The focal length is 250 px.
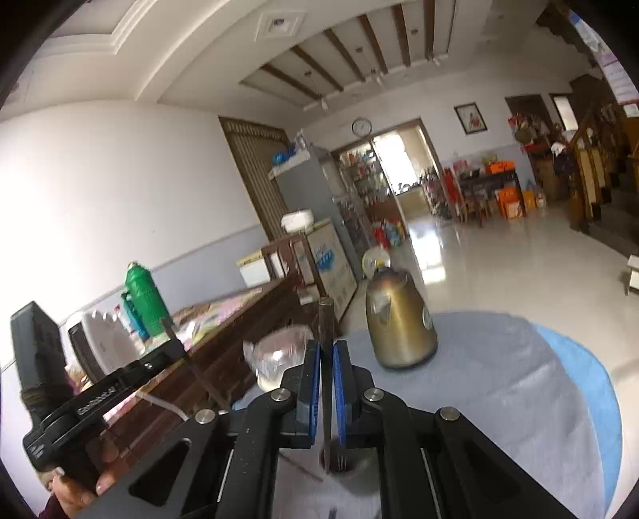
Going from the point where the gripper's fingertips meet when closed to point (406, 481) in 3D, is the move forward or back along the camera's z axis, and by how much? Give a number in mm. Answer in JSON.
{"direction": "back", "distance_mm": 79}

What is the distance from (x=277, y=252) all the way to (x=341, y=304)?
902 millimetres

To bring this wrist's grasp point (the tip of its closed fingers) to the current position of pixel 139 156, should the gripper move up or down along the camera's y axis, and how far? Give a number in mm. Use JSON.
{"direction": "up", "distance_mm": 1034}

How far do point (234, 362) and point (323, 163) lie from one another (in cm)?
277.0

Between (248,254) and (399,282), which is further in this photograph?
(248,254)

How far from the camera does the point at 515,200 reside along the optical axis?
109.61 inches

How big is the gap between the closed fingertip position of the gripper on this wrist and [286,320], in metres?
0.874

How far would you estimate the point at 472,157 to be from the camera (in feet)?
10.790

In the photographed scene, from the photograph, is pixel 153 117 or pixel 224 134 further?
pixel 224 134

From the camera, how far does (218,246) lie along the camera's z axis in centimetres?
202.0

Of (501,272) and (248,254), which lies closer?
(501,272)

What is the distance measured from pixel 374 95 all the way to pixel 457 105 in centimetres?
150.8

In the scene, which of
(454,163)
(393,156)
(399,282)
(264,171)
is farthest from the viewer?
(393,156)

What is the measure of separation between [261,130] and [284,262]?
8.101 ft

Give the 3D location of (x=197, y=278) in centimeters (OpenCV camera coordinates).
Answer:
(-99.1, -2.0, 175.2)

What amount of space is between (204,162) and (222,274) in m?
1.160

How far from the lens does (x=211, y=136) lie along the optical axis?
7.006 ft

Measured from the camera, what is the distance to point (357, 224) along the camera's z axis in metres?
3.407

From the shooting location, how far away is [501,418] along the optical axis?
26.0 cm

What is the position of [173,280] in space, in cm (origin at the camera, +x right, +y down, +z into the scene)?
(-108.9, 0.2, 155.6)

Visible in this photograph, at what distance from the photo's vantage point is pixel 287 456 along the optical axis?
369mm

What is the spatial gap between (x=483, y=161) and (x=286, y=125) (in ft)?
11.336

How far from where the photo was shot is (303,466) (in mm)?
339

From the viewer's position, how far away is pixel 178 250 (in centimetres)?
164.4

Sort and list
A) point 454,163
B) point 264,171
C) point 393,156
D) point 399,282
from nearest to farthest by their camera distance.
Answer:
1. point 399,282
2. point 264,171
3. point 454,163
4. point 393,156

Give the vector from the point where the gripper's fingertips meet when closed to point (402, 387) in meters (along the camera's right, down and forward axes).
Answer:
(0.158, 0.178, 0.313)

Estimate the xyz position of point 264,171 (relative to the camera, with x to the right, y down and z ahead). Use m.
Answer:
(-0.757, -1.412, 2.884)
